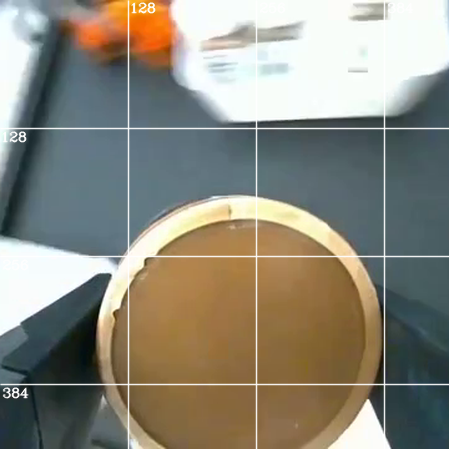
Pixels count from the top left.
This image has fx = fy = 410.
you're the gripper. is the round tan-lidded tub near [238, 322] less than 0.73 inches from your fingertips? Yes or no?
no
